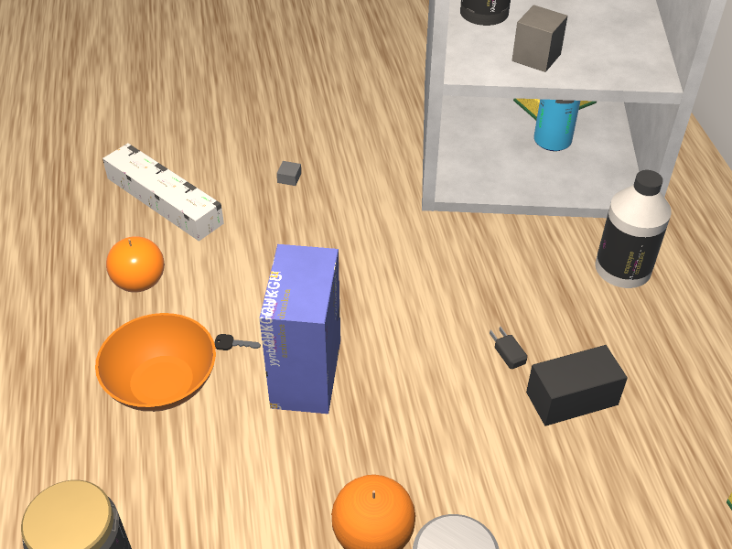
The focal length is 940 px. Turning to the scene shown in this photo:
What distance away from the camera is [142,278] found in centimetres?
109.9

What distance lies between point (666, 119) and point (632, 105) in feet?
0.596

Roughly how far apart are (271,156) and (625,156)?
0.490 meters

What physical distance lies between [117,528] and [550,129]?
76.6 centimetres

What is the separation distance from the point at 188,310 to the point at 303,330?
0.250m

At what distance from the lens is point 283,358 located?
3.121 ft

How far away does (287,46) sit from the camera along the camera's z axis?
150.1cm

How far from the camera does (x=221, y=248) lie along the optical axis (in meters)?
1.188

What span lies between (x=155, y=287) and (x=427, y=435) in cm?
38.6

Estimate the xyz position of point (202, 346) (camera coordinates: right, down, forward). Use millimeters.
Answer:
(-182, 80, 1045)

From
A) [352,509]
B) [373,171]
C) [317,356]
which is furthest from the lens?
[373,171]

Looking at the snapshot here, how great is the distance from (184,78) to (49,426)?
0.640m

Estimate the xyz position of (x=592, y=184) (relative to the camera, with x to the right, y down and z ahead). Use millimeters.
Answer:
(302, -120, 1251)

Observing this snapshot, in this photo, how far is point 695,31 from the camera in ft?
3.424

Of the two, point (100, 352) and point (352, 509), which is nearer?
point (352, 509)

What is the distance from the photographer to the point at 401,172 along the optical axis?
1.290 m

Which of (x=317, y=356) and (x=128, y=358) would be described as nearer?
(x=317, y=356)

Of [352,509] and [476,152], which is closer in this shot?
[352,509]

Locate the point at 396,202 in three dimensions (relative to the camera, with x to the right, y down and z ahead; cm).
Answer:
(4.1, -9.5, 124.8)

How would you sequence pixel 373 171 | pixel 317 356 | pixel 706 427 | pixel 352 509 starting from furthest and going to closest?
pixel 373 171
pixel 706 427
pixel 317 356
pixel 352 509

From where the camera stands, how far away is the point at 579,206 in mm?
1221

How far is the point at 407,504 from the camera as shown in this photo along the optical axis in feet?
2.863

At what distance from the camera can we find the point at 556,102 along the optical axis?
1.235 metres
